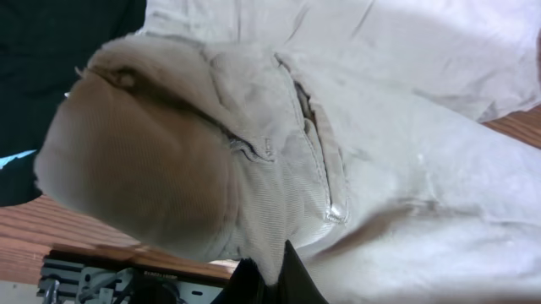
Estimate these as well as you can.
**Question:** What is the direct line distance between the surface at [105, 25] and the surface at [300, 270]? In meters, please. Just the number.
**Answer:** 0.353

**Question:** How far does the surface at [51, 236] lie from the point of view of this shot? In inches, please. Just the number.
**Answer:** 14.4

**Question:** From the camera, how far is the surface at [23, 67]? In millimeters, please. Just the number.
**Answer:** 297

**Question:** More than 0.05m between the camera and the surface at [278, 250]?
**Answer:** yes

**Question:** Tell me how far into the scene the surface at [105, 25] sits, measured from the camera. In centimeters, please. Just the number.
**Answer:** 30.6

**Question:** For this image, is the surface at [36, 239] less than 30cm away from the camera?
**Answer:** no

